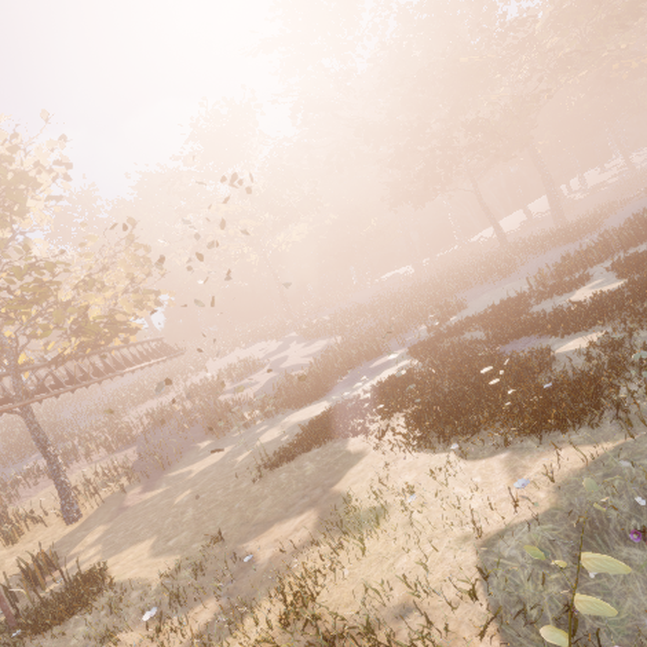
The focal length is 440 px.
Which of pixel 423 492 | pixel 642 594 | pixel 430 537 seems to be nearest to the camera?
pixel 642 594

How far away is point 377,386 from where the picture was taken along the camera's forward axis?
1893 centimetres

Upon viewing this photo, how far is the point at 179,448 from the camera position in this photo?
1051 inches

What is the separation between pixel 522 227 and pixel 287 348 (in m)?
46.5

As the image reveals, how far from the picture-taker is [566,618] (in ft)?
18.6

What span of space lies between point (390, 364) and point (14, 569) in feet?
65.5

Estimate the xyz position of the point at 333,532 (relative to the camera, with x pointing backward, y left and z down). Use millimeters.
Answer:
(-9934, -234, 4740)

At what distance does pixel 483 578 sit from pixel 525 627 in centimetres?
70

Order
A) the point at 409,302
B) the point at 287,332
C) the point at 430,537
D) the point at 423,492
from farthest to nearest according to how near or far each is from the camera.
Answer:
the point at 287,332, the point at 409,302, the point at 423,492, the point at 430,537

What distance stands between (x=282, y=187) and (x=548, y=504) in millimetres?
48762

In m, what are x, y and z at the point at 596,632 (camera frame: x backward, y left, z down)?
(-5.28, -3.30, 3.74)

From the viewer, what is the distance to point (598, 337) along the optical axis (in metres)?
11.9

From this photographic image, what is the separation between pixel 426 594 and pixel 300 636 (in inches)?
90.6

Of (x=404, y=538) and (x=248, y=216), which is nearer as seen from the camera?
(x=404, y=538)

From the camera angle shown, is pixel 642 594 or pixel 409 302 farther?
pixel 409 302

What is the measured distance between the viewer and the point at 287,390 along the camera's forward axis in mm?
29532

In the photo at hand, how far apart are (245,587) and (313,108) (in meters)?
47.4

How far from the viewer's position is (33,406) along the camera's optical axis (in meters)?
58.7

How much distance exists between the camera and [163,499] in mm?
19464

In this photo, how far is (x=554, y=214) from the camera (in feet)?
172

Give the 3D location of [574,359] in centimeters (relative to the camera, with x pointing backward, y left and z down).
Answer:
(-1182, -675, 99)

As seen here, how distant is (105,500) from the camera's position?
23167mm

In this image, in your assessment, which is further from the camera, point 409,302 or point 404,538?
point 409,302
